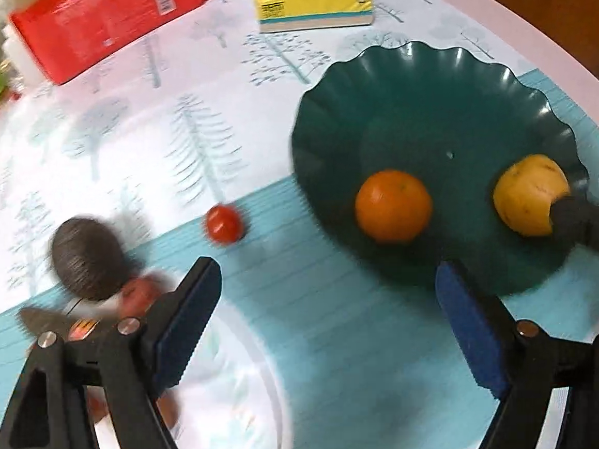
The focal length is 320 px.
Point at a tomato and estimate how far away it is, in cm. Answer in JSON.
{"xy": [224, 228], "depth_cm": 19.2}
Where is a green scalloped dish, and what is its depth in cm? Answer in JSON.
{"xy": [448, 118], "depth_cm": 25.4}
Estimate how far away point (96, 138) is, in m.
0.269
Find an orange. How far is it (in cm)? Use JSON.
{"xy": [394, 206], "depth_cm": 17.6}
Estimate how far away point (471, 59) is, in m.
0.273
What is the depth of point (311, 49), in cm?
32.4
